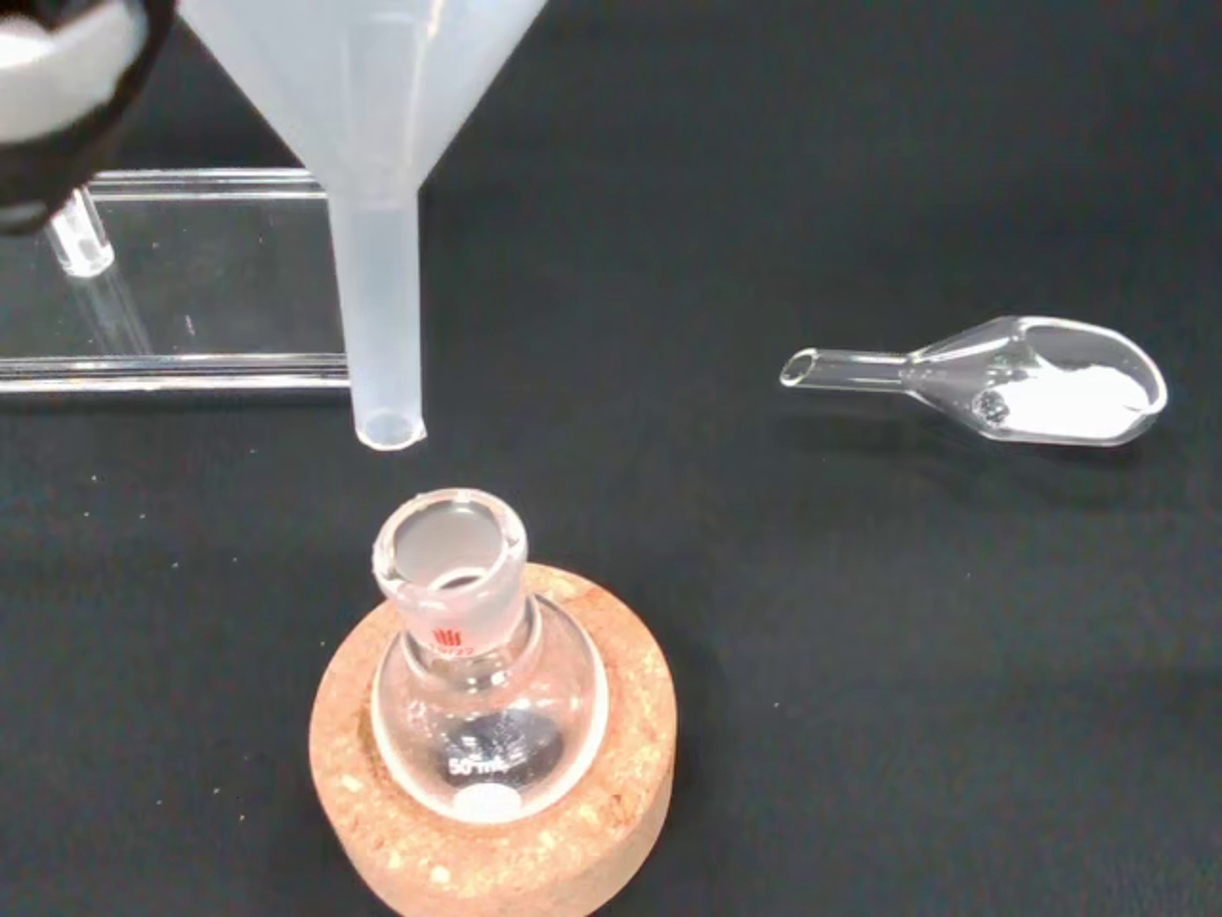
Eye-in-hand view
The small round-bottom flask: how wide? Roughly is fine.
My estimate is 4 cm.

